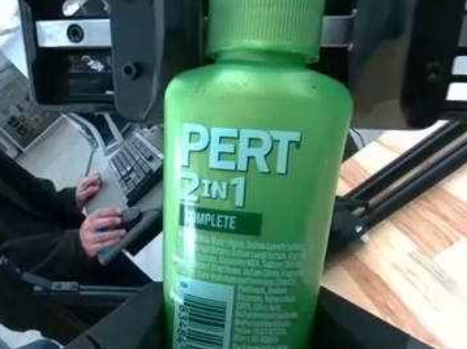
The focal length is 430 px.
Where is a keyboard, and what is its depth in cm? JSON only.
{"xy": [133, 162], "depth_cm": 120.6}
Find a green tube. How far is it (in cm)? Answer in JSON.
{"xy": [258, 113], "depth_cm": 7.7}
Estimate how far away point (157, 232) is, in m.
0.975
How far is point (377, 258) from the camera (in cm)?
55.3
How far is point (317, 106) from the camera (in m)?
0.077
